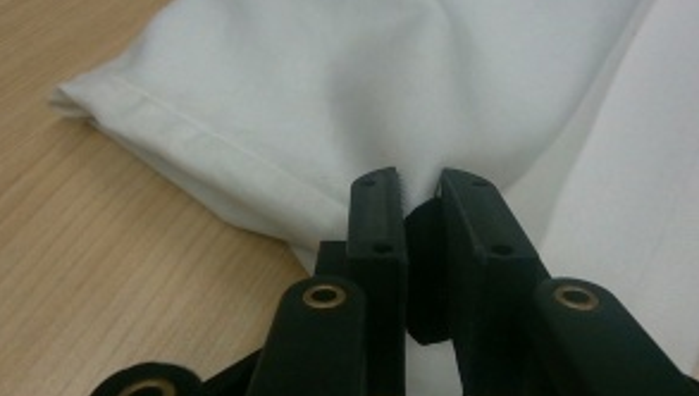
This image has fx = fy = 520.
The distance from the camera to pixel (46, 318) minus the distance to pixel (568, 347) comes out to 8.4 cm.
A straight line from pixel (199, 108) to pixel (423, 153) would be 6.9 cm long.
The extra depth of pixel (25, 244) over pixel (134, 387) is 9.6 cm.
Between pixel (423, 153) and pixel (232, 1), the one that lies farther from the camera is pixel (232, 1).
Looking through the camera, pixel (199, 108) is about 15.7 cm away.
